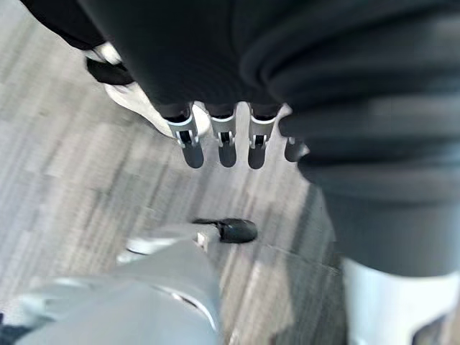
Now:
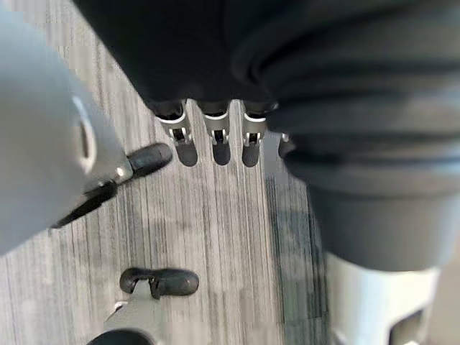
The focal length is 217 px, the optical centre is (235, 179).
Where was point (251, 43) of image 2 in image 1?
on the gripper
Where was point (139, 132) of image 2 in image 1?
hidden
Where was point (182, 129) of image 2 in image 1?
on the gripper
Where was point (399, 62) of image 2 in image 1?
on the gripper
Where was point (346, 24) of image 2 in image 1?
on the gripper
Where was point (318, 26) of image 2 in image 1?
on the gripper
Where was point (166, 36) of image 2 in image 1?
on the gripper
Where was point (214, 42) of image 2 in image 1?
on the gripper
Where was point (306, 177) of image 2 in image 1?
on the gripper
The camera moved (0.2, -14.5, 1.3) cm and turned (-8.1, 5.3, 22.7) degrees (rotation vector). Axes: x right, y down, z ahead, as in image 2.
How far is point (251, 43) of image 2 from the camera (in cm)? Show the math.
Match in image 1: it moves with the camera, so can't triangulate
Depth: about 5.6 cm
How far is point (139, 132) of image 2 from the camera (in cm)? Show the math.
Match in image 1: hidden, so can't triangulate
Depth: about 55.4 cm
